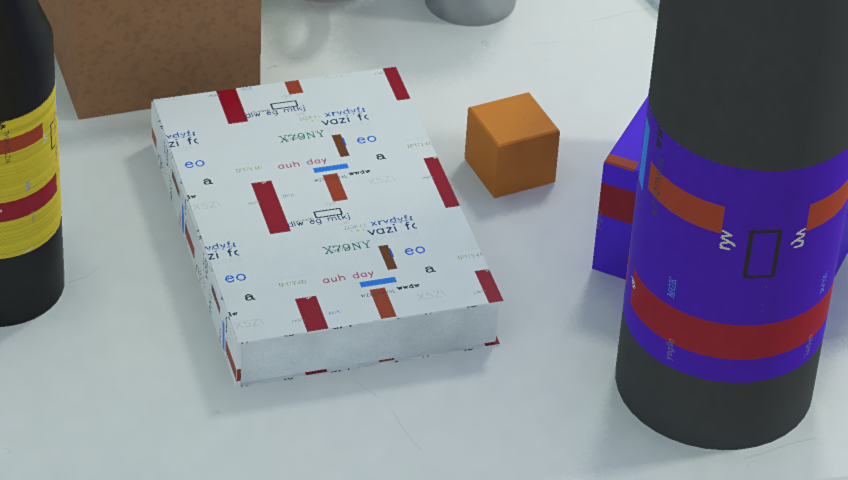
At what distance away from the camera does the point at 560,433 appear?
124.6 cm

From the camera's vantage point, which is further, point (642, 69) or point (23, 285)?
point (642, 69)

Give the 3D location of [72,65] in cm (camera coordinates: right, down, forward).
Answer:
(-17.0, -8.4, 138.8)

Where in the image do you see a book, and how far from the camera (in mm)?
(322,226), 1304 mm

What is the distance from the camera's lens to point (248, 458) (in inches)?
48.27

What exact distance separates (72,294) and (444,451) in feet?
0.631

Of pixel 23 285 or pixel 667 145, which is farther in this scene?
pixel 23 285

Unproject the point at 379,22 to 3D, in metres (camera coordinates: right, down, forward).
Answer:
(-0.023, -0.111, 1.472)

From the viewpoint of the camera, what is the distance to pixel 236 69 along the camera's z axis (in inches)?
55.45

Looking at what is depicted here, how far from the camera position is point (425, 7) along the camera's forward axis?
1484 mm

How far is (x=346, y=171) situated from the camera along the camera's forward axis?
1335 millimetres

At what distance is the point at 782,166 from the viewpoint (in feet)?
3.747

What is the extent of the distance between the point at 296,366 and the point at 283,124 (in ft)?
0.482

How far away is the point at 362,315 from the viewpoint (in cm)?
125.9

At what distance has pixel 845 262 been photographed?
134.3cm

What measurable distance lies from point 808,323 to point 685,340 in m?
0.053

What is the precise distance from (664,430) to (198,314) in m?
0.217

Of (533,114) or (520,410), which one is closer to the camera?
(520,410)
